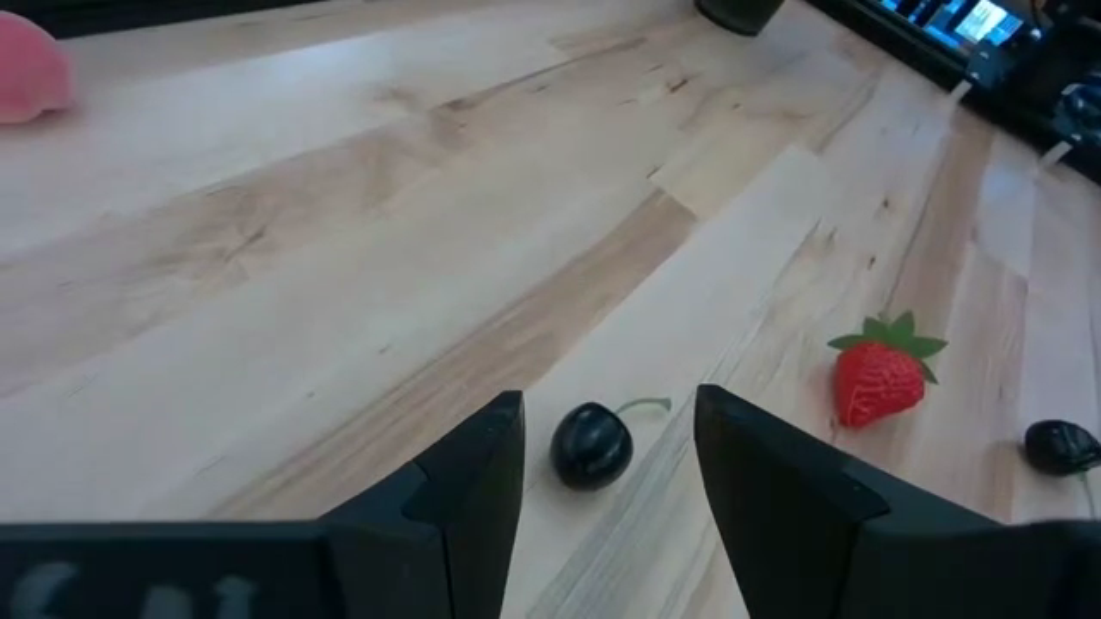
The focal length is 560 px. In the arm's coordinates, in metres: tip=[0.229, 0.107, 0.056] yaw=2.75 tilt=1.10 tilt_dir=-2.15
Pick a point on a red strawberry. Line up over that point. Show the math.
Red strawberry: at (878, 379)
Spot straight below the gripper: (508, 534)
Error right in the picture ≈ 0.142 m
Error up in the picture ≈ 0.070 m
Picture right, in the arm's axes = (cos(yaw), sin(yaw)) = (cos(2.75), sin(2.75)) = (-0.924, 0.382)
Picture up, in the arm's axes = (-sin(yaw), cos(yaw)) = (-0.382, -0.924)
Move = error right · picture right + error up · picture up = 0.142 · (-0.924, 0.382) + 0.070 · (-0.382, -0.924) = (-0.158, -0.010) m
Goal = tip + move = (0.229, 0.107) + (-0.158, -0.010) = (0.071, 0.097) m
Length of the move = √((-0.158)² + (-0.010)²) = 0.158 m
Already lined up (within 0.02 m)? 0.158 ≥ 0.02, so no
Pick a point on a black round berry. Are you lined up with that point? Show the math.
Black round berry: at (590, 446)
Spot straight below the gripper: (508, 534)
Error right in the picture ≈ 0.019 m
Error up in the picture ≈ 0.023 m
Picture right, in the arm's axes = (cos(yaw), sin(yaw)) = (cos(2.75), sin(2.75)) = (-0.924, 0.382)
Picture up, in the arm's axes = (-sin(yaw), cos(yaw)) = (-0.382, -0.924)
Move = error right · picture right + error up · picture up = 0.019 · (-0.924, 0.382) + 0.023 · (-0.382, -0.924) = (-0.026, -0.014) m
Goal = tip + move = (0.229, 0.107) + (-0.026, -0.014) = (0.203, 0.093) m
Length of the move = √((-0.026)² + (-0.014)²) = 0.030 m
Lined up (within 0.02 m)? 0.030 ≥ 0.02, so no
